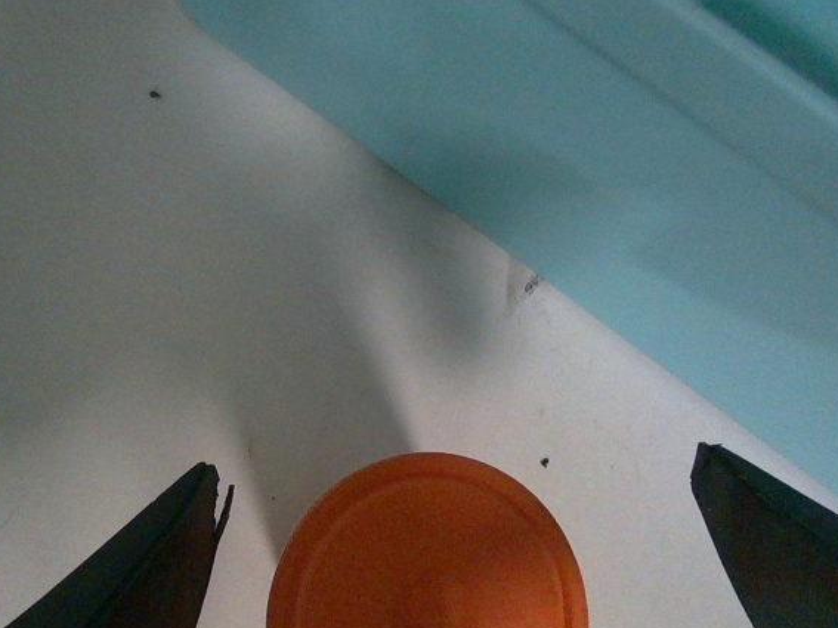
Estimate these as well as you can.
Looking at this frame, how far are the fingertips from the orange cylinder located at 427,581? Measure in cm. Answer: 2.1 cm
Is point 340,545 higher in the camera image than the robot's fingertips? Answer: no
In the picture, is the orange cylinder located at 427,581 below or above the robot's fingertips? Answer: below
